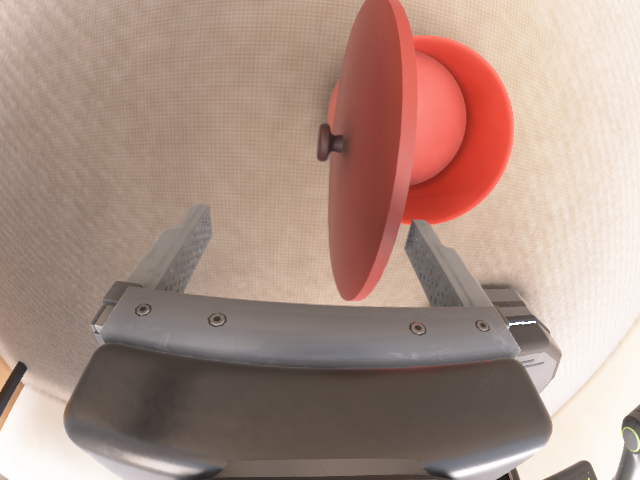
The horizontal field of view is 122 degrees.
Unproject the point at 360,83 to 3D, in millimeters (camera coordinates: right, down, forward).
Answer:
(32, -123, 214)

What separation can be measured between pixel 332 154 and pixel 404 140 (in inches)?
9.83

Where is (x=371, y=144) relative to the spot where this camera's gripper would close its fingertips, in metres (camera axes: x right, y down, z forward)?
(0.037, -0.052, 0.014)

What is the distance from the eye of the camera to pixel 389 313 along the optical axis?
0.252 ft

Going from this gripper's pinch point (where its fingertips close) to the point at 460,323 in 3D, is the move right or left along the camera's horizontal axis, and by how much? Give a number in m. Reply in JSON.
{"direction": "right", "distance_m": 0.044}

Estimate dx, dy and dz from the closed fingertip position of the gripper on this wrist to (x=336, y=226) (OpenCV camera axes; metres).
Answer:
(0.022, -0.007, 0.145)

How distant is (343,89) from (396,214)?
21.6cm

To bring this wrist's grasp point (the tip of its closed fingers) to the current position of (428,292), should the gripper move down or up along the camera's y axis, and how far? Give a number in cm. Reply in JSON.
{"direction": "down", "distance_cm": 3.2}

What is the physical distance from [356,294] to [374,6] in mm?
211

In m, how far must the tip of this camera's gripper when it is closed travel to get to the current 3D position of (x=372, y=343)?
0.103

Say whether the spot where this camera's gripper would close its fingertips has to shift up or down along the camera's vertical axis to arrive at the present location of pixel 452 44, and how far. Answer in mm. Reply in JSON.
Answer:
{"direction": "up", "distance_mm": 272}

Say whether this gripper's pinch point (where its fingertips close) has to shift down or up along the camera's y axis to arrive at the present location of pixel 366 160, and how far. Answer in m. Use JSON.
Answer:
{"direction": "up", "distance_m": 0.045}

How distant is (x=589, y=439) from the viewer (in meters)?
1.125

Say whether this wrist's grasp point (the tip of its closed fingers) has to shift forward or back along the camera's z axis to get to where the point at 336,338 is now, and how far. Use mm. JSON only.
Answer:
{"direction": "back", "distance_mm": 96}

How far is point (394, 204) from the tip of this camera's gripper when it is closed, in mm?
47

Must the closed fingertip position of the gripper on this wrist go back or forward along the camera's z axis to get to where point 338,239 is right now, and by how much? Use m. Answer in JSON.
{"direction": "forward", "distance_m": 0.127}

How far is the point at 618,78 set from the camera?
453 mm

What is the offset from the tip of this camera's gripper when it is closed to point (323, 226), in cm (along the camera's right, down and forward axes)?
(1.3, -2.3, 50.9)

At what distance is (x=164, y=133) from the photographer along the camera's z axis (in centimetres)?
54.7

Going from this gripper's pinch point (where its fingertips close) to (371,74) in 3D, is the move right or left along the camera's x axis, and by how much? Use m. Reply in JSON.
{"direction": "right", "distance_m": 0.040}
